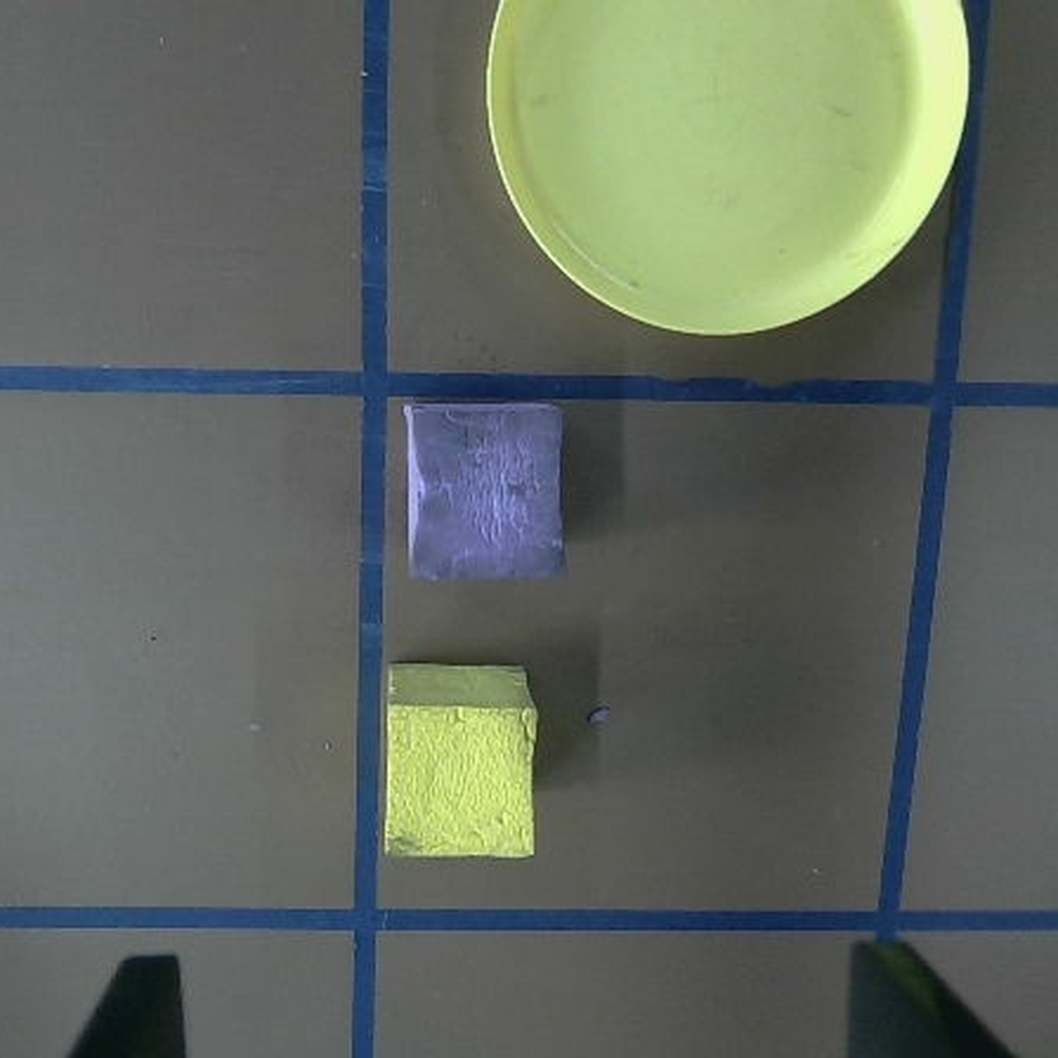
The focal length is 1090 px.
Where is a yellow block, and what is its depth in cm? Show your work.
Location: (459, 719)
Endpoints: (459, 854), (463, 666)
Span in pixels = √((463 - 459)² + (854 - 666)²) = 188 px
Real span ≈ 7.7 cm
Distance from the camera = focal length · real span / span in pixels = 1090 · 7.7 / 188 = 44.6 cm
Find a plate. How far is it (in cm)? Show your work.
Location: (721, 164)
Endpoints: (499, 167), (950, 167)
Span in pixels = 950 - 499 = 451 px
Real span ≈ 17.3 cm
Distance from the camera = focal length · real span / span in pixels = 1090 · 17.3 / 451 = 41.8 cm
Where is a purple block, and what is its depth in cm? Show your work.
Location: (485, 461)
Endpoints: (483, 406), (486, 578)
Span in pixels = √((486 - 483)² + (578 - 406)²) = 172 px
Real span ≈ 6.3 cm
Distance from the camera = focal length · real span / span in pixels = 1090 · 6.3 / 172 = 39.9 cm
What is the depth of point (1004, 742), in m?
0.485
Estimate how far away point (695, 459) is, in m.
0.457
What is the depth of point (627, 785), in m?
0.484
